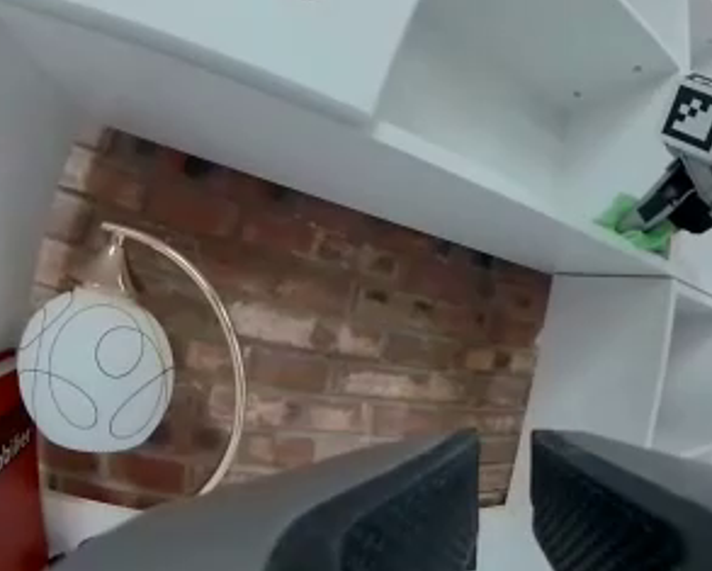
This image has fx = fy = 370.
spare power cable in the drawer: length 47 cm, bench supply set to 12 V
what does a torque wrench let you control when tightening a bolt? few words the tightening torque applied
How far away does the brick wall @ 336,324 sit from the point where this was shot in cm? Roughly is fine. About 56 cm.
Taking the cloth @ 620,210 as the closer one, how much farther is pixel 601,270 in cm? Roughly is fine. About 11 cm.
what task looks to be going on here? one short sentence A gripper seems to be handling or wiping with a green cloth on a white shelf.
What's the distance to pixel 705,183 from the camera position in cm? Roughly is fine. About 22 cm.
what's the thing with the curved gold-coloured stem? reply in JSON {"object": "lamp"}
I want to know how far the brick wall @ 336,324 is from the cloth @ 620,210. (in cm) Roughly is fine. About 42 cm.
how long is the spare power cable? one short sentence The spare power cable is 47 cm long.
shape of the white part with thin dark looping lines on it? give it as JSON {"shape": "round"}
